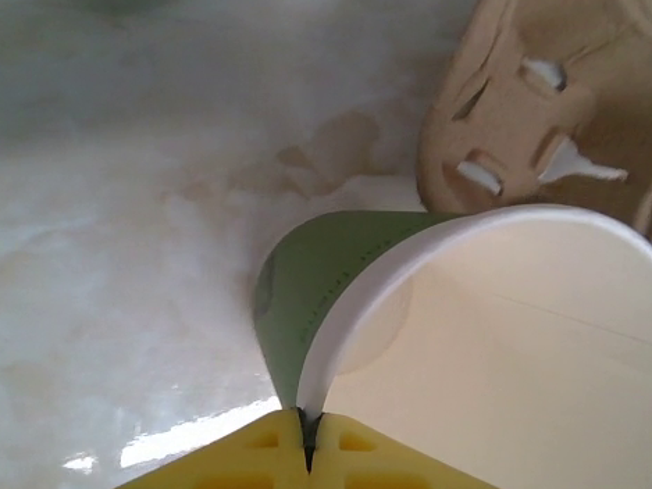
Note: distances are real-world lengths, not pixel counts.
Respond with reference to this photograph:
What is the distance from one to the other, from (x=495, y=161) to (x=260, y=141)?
92 mm

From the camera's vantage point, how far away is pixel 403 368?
183mm

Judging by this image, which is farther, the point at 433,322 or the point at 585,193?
the point at 585,193

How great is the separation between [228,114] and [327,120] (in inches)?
1.40

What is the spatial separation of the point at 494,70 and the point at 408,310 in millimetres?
93

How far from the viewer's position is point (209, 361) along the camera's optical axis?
200 mm

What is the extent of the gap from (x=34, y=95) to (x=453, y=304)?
5.88 inches

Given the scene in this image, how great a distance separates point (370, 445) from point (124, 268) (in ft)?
0.435

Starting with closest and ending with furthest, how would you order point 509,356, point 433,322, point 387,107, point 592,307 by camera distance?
point 592,307 → point 509,356 → point 433,322 → point 387,107

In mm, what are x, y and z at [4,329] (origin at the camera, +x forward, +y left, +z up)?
(179, 108, -29)

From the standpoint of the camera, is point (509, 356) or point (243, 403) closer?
point (509, 356)

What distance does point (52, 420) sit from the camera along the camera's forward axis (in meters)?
0.188

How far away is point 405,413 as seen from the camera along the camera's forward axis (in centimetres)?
17.0

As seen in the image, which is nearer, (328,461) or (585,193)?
(328,461)

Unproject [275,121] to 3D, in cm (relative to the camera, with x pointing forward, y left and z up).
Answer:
(19.3, 1.8, 4.3)

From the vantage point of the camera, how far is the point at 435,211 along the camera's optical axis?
0.661 ft

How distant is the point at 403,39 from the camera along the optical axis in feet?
0.661

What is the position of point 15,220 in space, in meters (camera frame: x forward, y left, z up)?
(0.175, 0.102, 0.008)

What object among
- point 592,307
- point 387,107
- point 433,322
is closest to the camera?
point 592,307

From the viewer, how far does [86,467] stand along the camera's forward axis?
0.636 ft

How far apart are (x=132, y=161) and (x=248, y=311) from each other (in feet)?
0.219

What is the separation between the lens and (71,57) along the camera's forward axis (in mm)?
172

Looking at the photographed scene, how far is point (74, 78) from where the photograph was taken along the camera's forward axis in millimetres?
173
